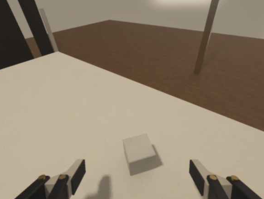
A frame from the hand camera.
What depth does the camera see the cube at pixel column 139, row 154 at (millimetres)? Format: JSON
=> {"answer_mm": 151}
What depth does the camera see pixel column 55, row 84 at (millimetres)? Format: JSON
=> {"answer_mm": 326}
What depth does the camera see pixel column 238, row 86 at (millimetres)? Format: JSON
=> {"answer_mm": 1765}
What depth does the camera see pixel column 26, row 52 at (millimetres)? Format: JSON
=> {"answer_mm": 707}
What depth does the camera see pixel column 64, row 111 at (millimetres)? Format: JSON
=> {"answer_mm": 252}
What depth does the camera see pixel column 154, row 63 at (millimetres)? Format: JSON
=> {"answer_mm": 2375}
